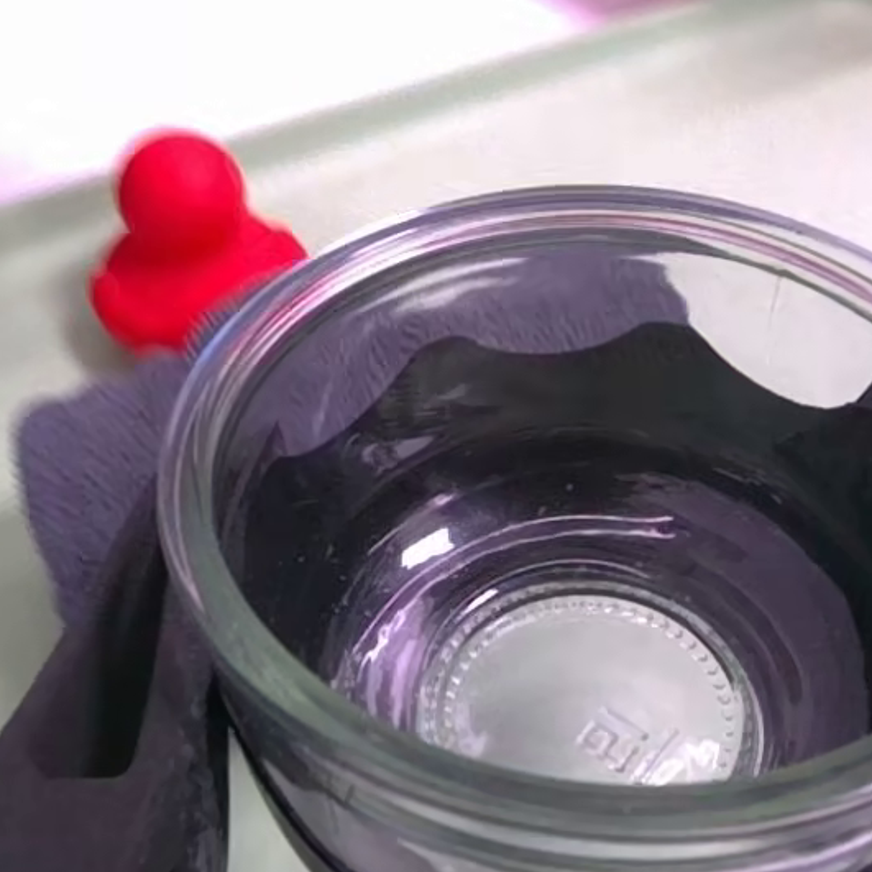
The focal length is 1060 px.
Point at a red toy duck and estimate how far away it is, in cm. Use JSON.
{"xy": [199, 247], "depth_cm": 21.9}
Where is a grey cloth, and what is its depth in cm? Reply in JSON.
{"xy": [578, 296], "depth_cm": 12.7}
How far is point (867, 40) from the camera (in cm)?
36.2
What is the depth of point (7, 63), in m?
0.306
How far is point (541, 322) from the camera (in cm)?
12.8
